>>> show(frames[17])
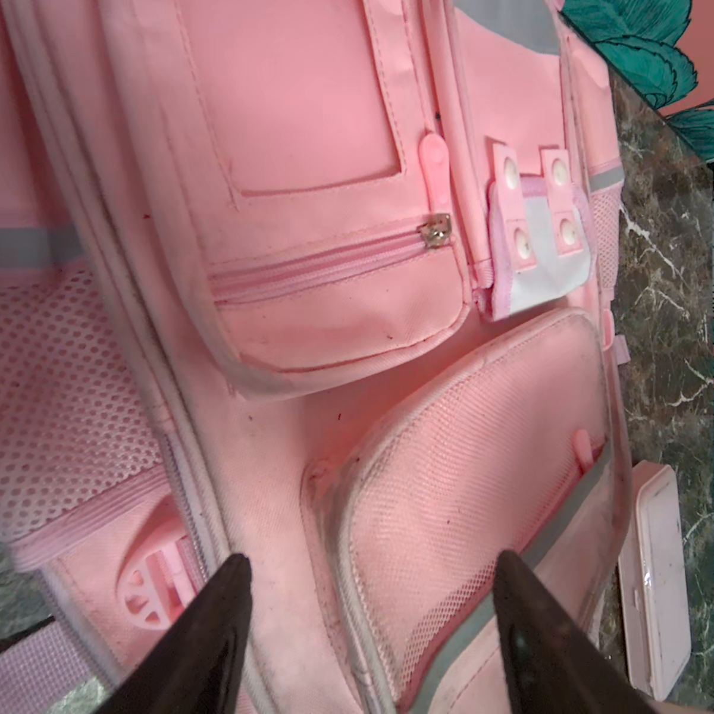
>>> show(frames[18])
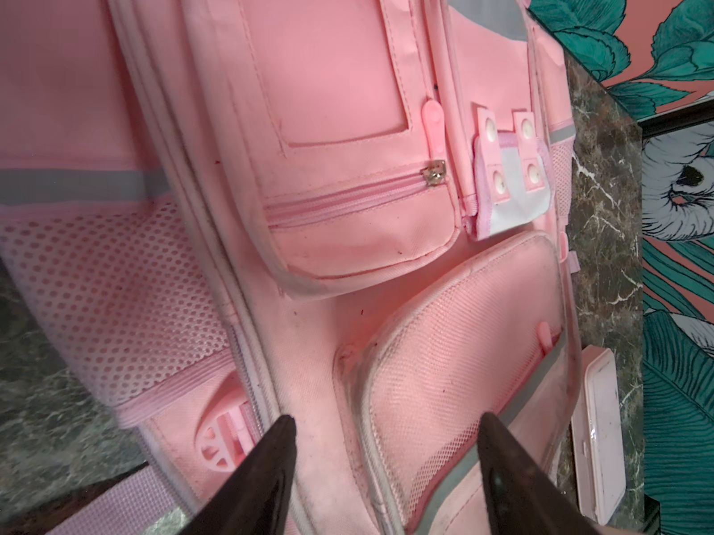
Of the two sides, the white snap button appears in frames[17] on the right.
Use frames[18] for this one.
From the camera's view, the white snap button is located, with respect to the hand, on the right.
